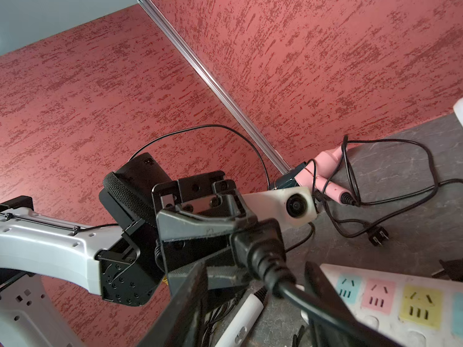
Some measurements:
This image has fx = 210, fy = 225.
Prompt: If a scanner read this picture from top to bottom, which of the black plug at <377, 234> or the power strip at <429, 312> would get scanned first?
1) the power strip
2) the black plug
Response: 2

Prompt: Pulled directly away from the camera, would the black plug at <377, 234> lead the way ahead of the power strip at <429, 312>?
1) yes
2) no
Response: 1

